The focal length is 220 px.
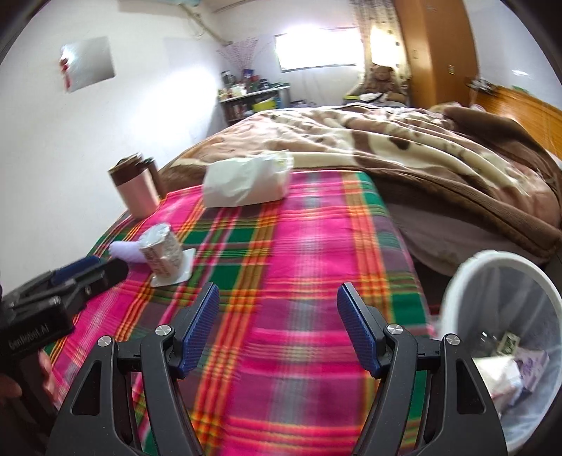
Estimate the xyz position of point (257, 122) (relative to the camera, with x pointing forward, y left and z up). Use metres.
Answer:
(1.166, 0.106, 0.659)

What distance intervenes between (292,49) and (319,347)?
2794 millimetres

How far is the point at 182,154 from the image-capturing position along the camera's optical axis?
77.7cm

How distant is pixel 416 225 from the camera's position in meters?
0.40

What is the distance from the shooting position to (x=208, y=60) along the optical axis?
1.73 metres

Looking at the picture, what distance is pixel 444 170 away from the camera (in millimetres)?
430

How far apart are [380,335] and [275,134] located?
3.215 ft

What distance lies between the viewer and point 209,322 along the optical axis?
0.10 meters

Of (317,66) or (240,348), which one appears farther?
(317,66)

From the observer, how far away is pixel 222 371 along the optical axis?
0.15 meters

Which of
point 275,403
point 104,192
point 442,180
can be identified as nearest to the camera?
point 275,403

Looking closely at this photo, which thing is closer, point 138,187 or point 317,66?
point 138,187

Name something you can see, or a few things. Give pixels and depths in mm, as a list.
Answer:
- cup (163, 251): 226 mm
- white bin (457, 291): 147 mm

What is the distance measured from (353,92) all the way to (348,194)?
2.25 metres

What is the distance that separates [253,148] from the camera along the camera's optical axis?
0.77 m

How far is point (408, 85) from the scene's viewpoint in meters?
1.63

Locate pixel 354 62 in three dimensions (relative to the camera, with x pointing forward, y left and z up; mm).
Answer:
(1776, -902, 1948)

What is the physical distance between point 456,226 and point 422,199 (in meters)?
0.11
